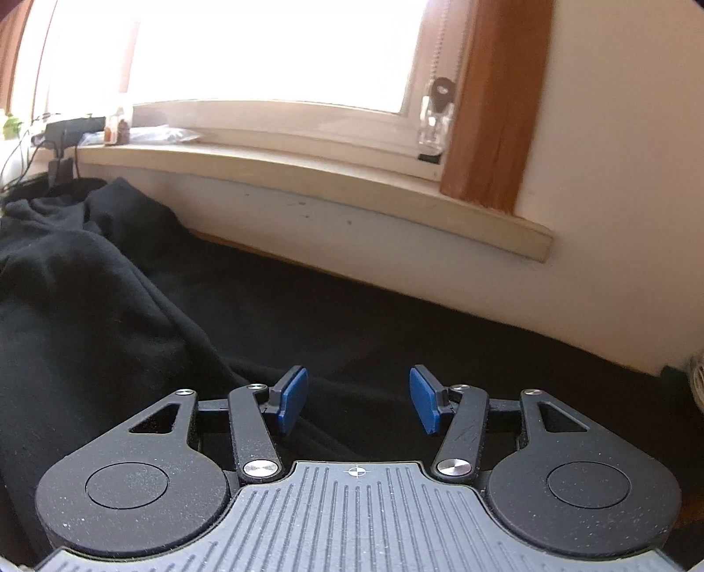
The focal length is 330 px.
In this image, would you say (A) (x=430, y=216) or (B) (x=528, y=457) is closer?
(B) (x=528, y=457)

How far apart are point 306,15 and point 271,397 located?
0.434 meters

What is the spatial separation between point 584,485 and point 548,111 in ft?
1.139

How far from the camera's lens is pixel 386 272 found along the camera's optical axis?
1.147ft

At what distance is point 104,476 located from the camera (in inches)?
1.63

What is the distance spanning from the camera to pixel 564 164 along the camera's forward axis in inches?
10.84

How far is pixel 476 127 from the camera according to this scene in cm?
27.3

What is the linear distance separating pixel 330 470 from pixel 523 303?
1.100 ft

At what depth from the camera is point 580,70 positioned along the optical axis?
23.0cm

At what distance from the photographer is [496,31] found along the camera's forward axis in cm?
22.5

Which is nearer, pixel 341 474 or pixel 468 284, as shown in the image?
pixel 341 474

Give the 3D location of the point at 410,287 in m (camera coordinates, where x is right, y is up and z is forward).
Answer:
(0.059, 0.004, 0.353)

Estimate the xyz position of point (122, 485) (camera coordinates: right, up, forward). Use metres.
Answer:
(-0.044, -0.036, 0.041)

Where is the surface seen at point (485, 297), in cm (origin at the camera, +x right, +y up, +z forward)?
(14.2, -0.7, 34.0)

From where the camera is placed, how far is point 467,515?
42 mm

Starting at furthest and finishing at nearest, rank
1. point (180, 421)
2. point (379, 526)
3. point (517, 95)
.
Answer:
point (517, 95), point (180, 421), point (379, 526)

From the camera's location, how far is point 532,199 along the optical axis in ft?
0.975

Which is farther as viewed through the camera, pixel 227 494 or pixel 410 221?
pixel 410 221

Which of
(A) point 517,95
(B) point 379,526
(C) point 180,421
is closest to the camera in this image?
(B) point 379,526

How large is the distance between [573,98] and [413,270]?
270 millimetres

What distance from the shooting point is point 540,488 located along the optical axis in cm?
4.5

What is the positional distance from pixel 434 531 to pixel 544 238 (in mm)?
318

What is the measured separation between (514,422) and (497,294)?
0.281 metres
